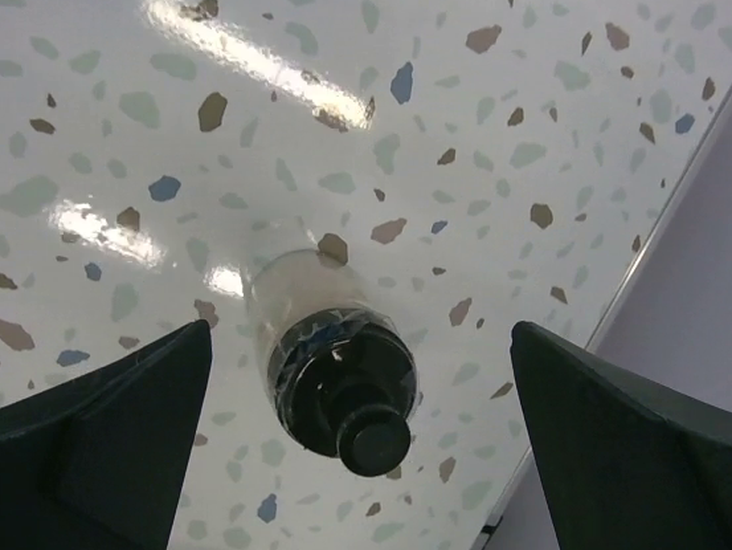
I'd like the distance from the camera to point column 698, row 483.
About 62 mm from the camera.
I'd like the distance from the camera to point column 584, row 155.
Its depth is about 329 mm.
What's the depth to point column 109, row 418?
About 94 mm.
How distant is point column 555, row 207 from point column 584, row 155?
Estimated: 37 mm.
